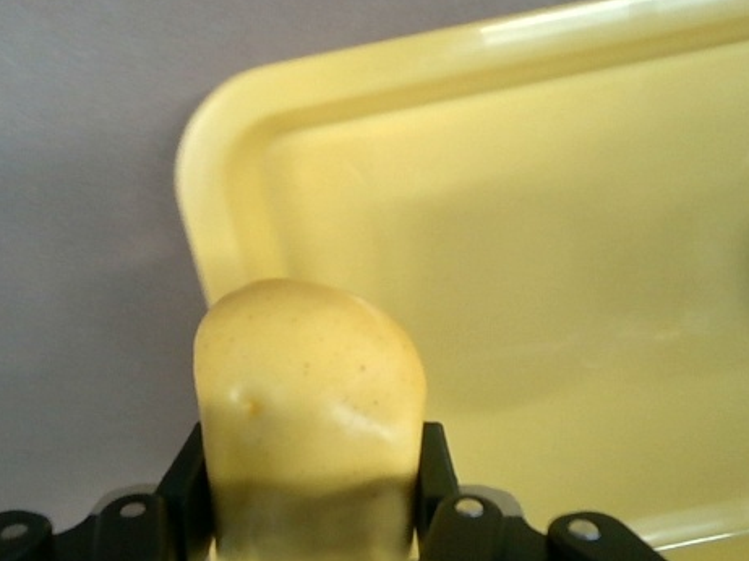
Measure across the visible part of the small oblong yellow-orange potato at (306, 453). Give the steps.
Actual size ≈ 4.4 cm
Edge pixels: (205, 453), (419, 453)
Size in the image = 419 - 205 = 214 px
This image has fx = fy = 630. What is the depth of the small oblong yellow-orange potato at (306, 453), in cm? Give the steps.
Distance from the camera = focal length · actual size / size in the image = 630 · 4.4 / 214 = 13.0 cm
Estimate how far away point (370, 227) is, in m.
0.233
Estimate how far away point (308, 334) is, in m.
0.127
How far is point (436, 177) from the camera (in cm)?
22.9
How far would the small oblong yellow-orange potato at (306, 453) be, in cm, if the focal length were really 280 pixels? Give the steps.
Distance from the camera = focal length · actual size / size in the image = 280 · 4.4 / 214 = 5.8 cm
